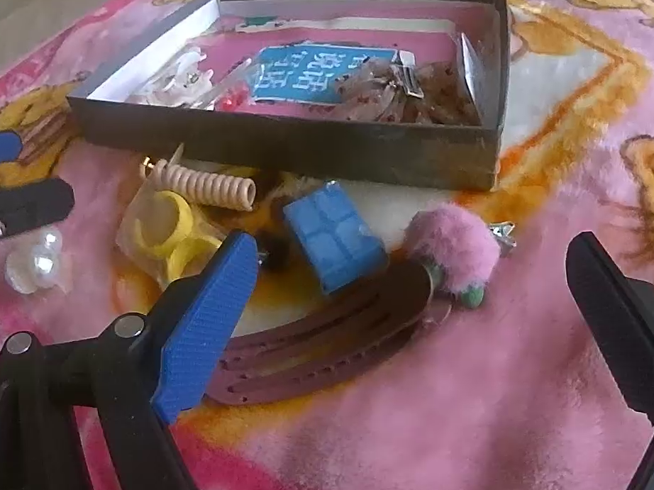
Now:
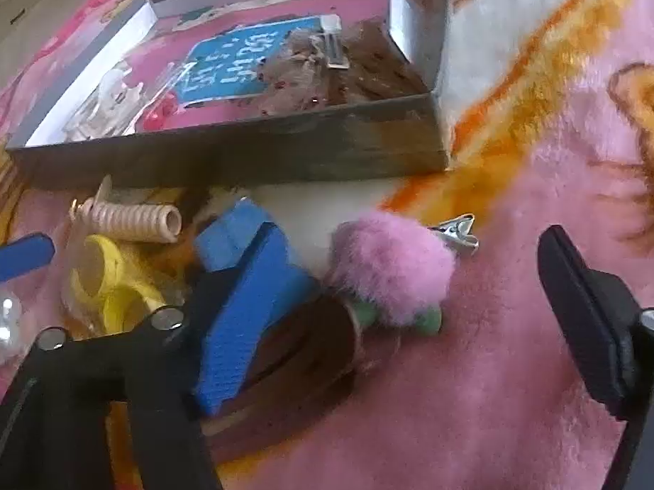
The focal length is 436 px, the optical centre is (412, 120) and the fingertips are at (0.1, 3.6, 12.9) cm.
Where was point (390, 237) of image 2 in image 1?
[463, 222]
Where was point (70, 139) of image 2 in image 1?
[139, 103]
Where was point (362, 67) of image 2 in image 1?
[432, 98]
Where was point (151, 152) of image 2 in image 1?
[224, 132]
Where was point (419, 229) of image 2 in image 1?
[481, 223]
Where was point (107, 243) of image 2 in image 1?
[181, 200]
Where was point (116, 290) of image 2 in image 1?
[188, 241]
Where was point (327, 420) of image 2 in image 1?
[378, 369]
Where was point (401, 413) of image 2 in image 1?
[444, 366]
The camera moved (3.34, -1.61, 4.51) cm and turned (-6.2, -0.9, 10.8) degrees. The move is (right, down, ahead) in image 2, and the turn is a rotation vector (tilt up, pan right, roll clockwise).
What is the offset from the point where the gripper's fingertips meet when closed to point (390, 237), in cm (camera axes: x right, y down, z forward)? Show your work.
In image 1: (463, 222)
Lens distortion: small
Without the rotation = (463, 222) rotated by (6.2, 0.9, -10.8) degrees = (483, 162)
Disparity in x = 483 - 390 = 93 px
Pixels from centre = 483 - 412 = 71 px
Depth = (focal length * move right - pixels from centre * move ahead) / disparity = (436 * 3.34 - 71 * 4.51) / 93 = (1456.24 - 320.21) / 93 = 1136.03 / 93 = 12.2 cm
Right of the camera = (x - centre x) * depth / focal length = (390 - 412) * 12.2 / 436 = -0.6 cm
Down from the camera = (y - centre y) * depth / focal length = (237 - 120) * 12.2 / 436 = 3.3 cm
From the fingertips = (right, down, depth) - fingertips = (-0.6, 3.3, 12.2) - (0.1, 3.6, 12.9) = (-0.7, -0.3, -0.7) cm
Is that point where the fingertips would close? yes
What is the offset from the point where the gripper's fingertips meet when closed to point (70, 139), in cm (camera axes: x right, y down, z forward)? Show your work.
In image 1: (139, 103)
Lens distortion: too large to triangulate
Depth by eye: about 22.0 cm
Right of the camera: about -22.4 cm
Down from the camera: about 1.2 cm
From the fingertips = (right, down, depth) - fingertips = (-22.4, 1.2, 22.0) - (0.1, 3.6, 12.9) = (-22.5, -2.4, 9.1) cm
Is that point where the fingertips would close? no
